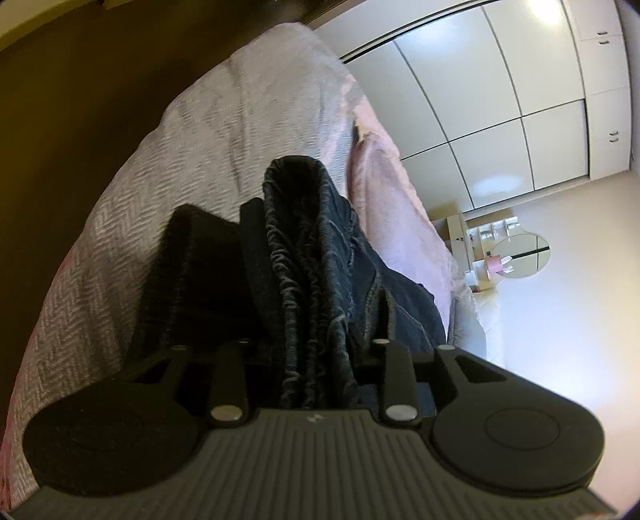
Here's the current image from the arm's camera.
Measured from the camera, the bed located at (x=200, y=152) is 33.8 cm away.
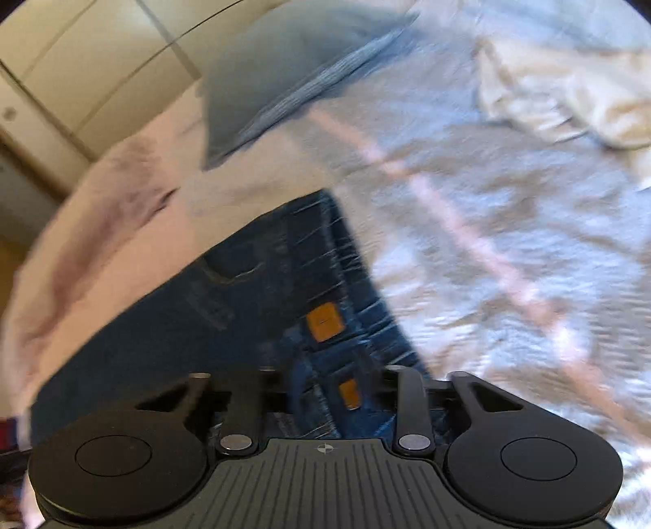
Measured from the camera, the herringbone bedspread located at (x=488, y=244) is 23.0 cm away.
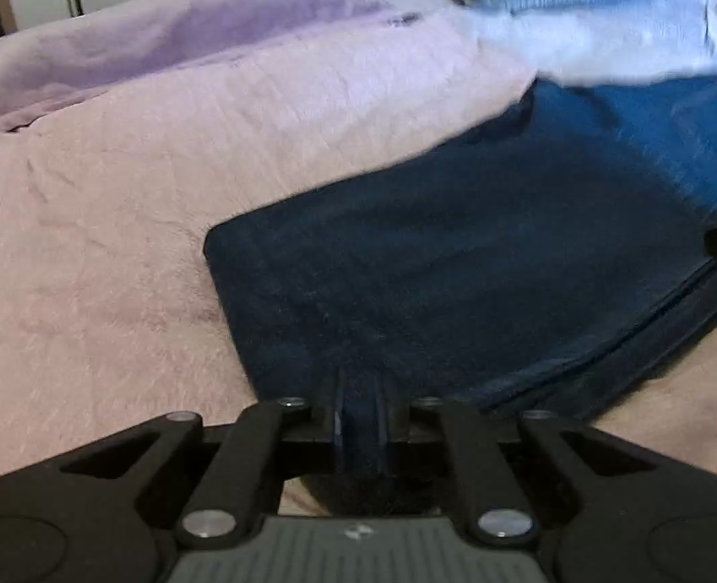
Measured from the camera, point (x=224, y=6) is 62.3 cm away.
